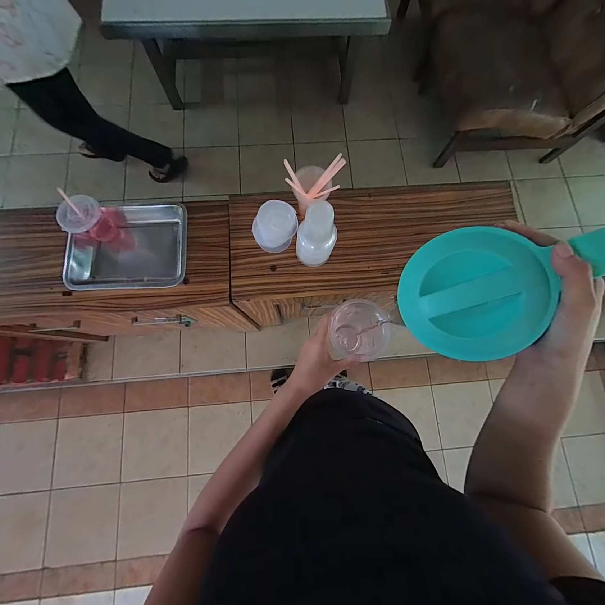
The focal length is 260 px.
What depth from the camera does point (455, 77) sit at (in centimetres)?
115.8

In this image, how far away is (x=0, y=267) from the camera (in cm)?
69.6

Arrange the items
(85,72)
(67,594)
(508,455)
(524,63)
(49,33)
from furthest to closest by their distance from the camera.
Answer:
(85,72) → (524,63) → (67,594) → (49,33) → (508,455)

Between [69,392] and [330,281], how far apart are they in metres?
1.33

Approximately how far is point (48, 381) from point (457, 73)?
2.08 metres

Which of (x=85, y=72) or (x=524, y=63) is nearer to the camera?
(x=524, y=63)

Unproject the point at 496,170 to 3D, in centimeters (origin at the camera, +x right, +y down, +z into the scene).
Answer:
(100.6, -68.7, 137.2)

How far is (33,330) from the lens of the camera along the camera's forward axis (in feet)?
2.55

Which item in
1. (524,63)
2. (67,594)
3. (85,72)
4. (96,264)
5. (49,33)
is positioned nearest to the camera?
(96,264)

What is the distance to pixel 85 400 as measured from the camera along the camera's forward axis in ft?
3.97

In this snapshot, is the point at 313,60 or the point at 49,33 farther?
the point at 313,60

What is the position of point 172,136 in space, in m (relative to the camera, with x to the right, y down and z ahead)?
(-0.700, -0.892, 1.422)

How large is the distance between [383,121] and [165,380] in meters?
1.78

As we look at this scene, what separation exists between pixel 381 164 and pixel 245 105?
2.782 feet

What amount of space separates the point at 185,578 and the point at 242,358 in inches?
38.35

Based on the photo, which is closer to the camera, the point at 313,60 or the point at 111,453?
the point at 111,453

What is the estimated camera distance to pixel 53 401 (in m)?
1.18

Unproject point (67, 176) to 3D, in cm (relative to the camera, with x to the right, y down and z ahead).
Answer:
(-120.8, -64.9, 135.6)

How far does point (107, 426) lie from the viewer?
1.17 m

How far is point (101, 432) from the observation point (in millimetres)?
1173

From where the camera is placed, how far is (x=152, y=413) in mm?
1207

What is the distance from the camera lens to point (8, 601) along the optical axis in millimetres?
1009

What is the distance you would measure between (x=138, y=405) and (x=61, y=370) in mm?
337
